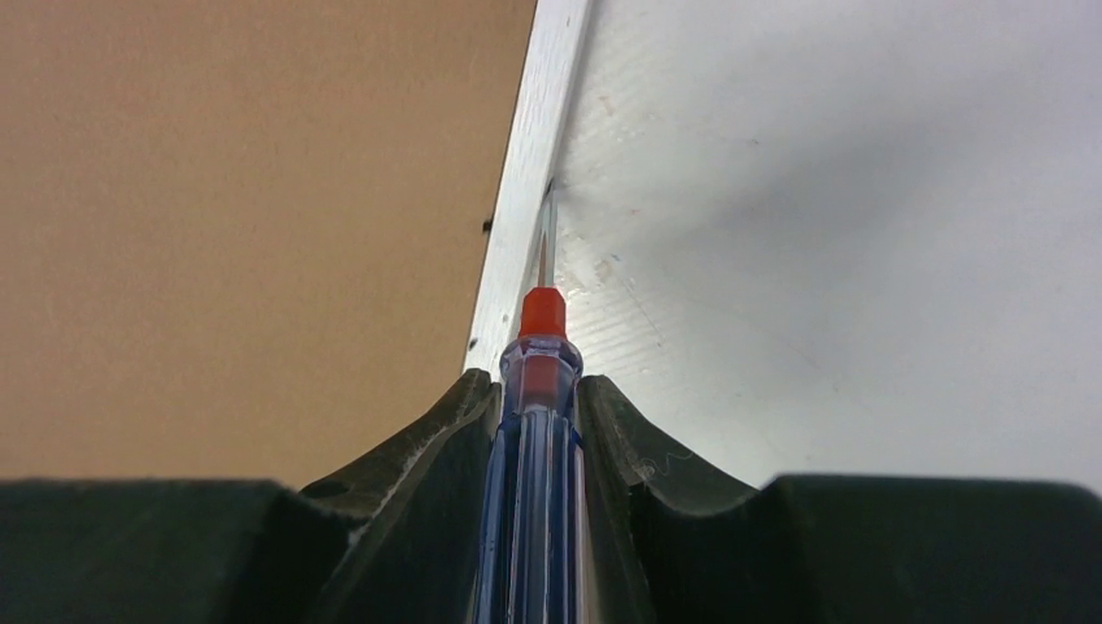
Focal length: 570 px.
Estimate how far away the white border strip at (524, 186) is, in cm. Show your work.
Physical size ≈ 1.5 cm
Edges: (501, 181), (544, 190)
Size in the image = √((544 − 501)² + (190 − 181)²) = 44 px
Depth = focal length × physical size ÷ size in the image = 570 × 1.5 ÷ 44 = 19.4 cm
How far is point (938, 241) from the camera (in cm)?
18.6
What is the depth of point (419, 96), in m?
0.191
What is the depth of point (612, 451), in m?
0.090
